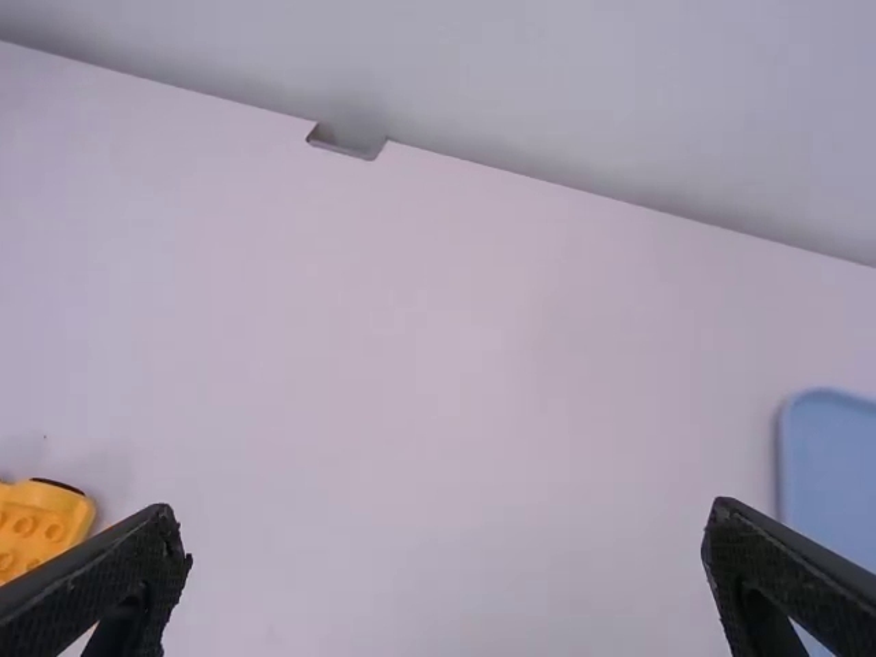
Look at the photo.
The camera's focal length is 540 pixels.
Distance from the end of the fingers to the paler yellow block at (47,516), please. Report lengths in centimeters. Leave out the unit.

25.7

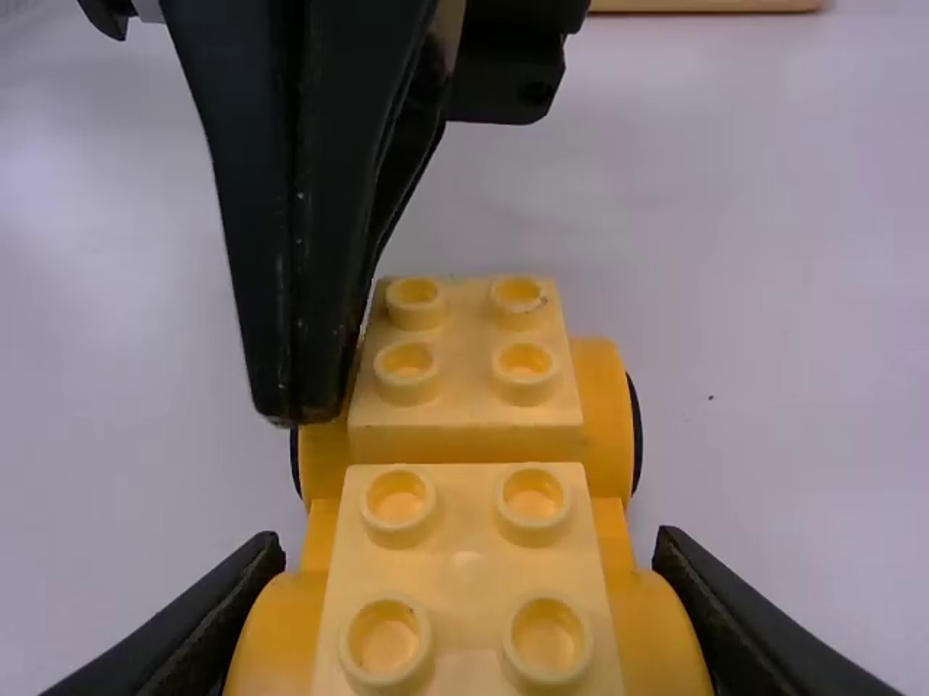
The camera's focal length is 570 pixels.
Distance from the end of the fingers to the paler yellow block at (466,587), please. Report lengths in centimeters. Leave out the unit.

3.0

